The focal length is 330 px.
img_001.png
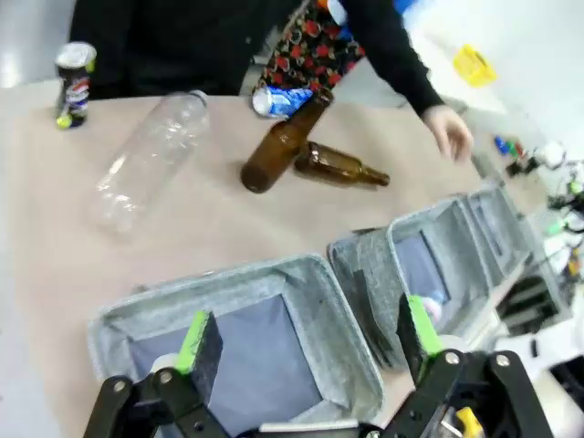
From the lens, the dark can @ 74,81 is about 31cm away.
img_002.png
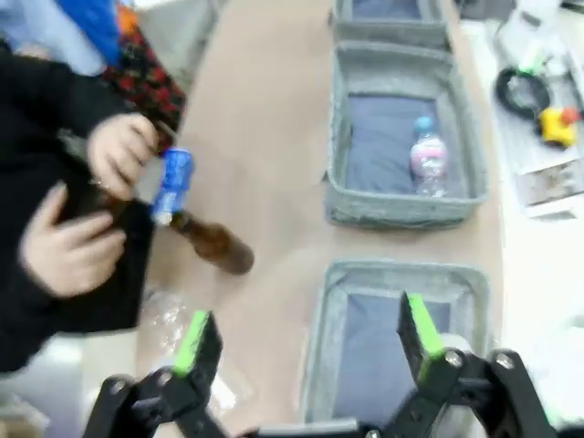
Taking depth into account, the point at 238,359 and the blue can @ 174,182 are 31cm apart.
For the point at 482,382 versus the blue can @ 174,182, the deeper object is the blue can @ 174,182.
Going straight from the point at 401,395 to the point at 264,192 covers 39cm.
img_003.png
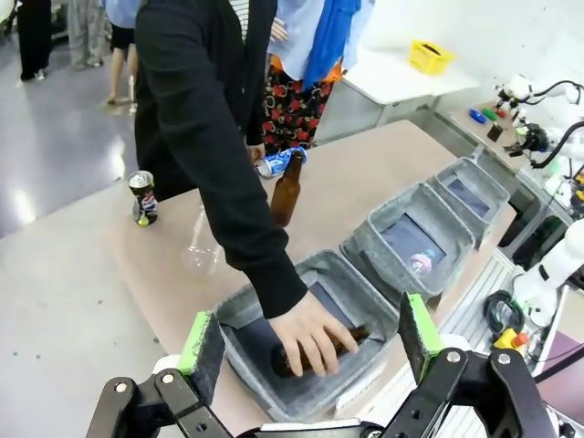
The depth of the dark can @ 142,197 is 61cm.
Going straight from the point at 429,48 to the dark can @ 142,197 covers 235cm.
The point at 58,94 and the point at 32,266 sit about 192cm from each other.
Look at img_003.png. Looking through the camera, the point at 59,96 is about 232cm away.
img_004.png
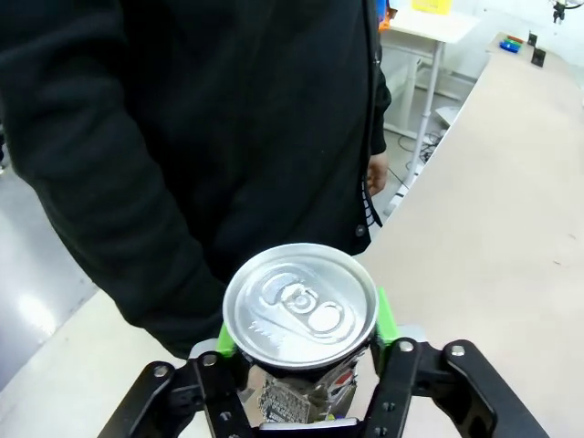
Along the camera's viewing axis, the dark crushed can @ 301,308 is 11cm out.
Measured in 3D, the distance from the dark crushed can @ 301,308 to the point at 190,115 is 14cm.
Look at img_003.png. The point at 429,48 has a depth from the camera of 209cm.
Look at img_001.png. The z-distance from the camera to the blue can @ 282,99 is 55cm.
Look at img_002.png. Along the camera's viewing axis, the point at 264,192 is 55cm out.
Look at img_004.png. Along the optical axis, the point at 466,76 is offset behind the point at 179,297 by 264cm.
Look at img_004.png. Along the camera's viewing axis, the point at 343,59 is 24cm out.
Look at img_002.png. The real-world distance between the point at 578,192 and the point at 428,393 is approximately 65cm.
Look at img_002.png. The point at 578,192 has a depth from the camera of 46cm.
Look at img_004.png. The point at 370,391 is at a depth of 18cm.
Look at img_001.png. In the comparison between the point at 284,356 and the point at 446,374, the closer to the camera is the point at 446,374.
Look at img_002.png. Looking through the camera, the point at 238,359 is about 47cm away.
